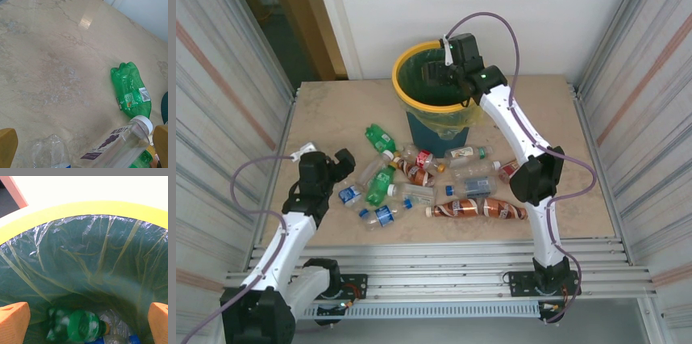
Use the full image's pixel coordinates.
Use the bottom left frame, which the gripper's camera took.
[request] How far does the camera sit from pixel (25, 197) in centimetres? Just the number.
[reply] 47.9
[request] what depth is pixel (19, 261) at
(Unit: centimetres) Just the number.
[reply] 16.4
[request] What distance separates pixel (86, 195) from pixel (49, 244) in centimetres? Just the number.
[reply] 7.1
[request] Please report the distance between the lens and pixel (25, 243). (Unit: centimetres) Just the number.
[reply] 15.6
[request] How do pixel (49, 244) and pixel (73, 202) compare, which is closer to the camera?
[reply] pixel (73, 202)
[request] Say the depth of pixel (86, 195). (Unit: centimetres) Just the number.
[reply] 13.7
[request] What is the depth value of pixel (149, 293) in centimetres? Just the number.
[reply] 18.3
